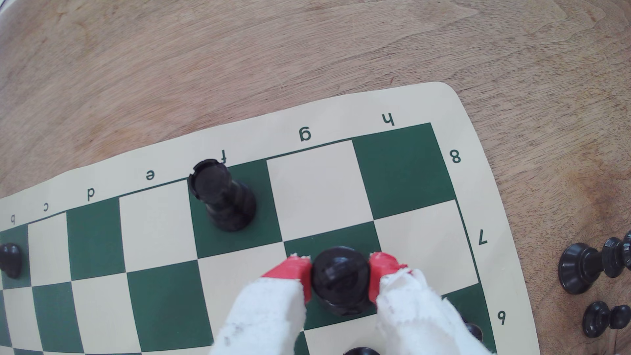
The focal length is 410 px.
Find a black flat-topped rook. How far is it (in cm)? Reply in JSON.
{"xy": [220, 196], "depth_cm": 14.0}
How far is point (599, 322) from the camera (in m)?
0.14
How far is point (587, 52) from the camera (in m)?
0.20
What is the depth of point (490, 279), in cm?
15.5
